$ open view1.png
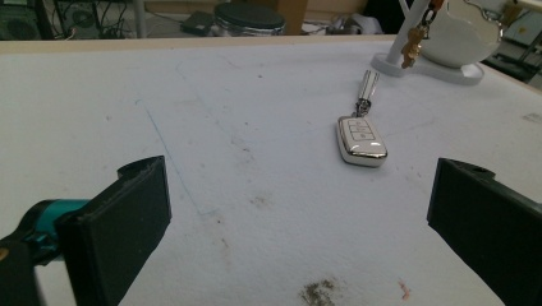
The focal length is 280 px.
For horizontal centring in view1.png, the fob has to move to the left.
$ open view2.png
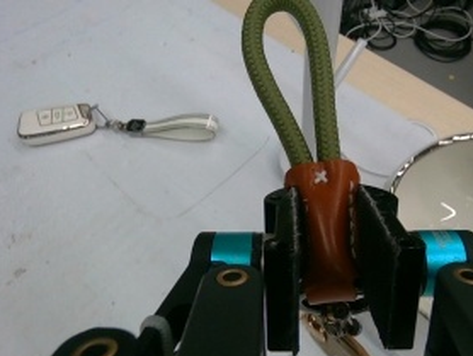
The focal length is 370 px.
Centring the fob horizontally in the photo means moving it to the right.
